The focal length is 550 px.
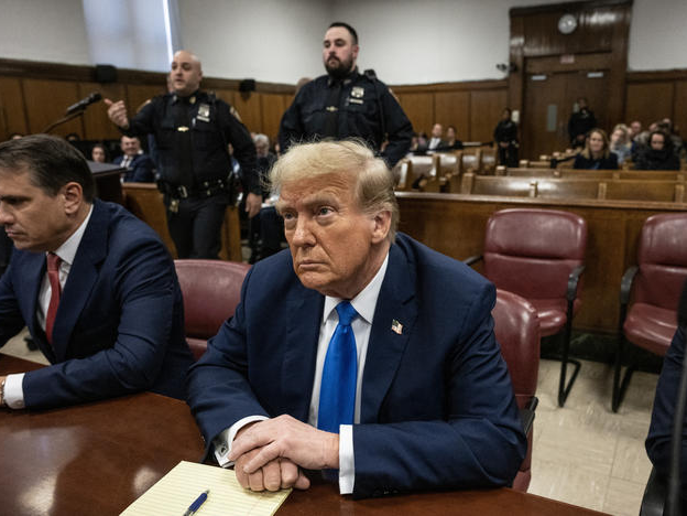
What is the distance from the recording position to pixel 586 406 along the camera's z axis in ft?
9.13

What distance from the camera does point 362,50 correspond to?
13647 millimetres

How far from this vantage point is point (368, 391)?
44.0 inches

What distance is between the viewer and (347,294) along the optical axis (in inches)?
47.1

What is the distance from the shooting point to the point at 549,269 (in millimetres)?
2980

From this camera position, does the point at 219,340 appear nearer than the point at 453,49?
Yes

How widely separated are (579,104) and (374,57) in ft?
16.3

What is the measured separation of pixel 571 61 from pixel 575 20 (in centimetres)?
80

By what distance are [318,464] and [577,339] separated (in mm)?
2898

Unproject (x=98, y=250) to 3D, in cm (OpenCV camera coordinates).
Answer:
(-69, -2, 154)

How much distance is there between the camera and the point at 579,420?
265 centimetres

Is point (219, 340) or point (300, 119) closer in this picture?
point (219, 340)

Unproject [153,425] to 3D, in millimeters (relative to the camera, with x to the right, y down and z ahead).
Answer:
(-403, 354, 1158)

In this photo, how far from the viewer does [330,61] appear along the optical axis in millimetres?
3300

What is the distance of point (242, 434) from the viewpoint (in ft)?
3.30

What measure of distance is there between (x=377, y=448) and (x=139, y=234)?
0.98 m

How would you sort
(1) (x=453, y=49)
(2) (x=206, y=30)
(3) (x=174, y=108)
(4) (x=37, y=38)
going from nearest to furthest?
1. (3) (x=174, y=108)
2. (4) (x=37, y=38)
3. (2) (x=206, y=30)
4. (1) (x=453, y=49)

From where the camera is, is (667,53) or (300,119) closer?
(300,119)

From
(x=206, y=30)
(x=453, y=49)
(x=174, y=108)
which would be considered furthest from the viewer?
(x=453, y=49)

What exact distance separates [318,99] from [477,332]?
2.62m

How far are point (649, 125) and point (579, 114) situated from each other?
5.36 ft

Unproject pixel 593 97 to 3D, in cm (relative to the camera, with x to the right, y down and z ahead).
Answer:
(540, -345, 1187)

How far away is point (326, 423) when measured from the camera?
117 centimetres
